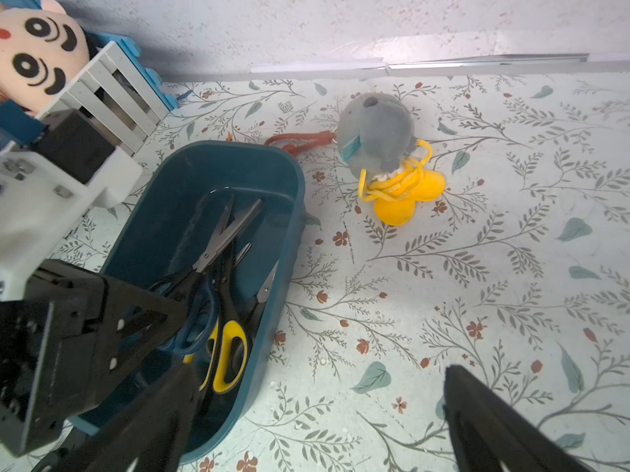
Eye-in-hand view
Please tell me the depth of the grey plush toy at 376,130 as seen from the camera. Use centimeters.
24.4 cm.
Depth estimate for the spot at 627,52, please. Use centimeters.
32.4 cm.
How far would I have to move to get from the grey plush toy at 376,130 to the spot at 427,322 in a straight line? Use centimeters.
17.0 cm.
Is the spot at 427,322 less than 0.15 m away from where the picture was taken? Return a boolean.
False
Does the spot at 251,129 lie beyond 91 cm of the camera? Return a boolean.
False
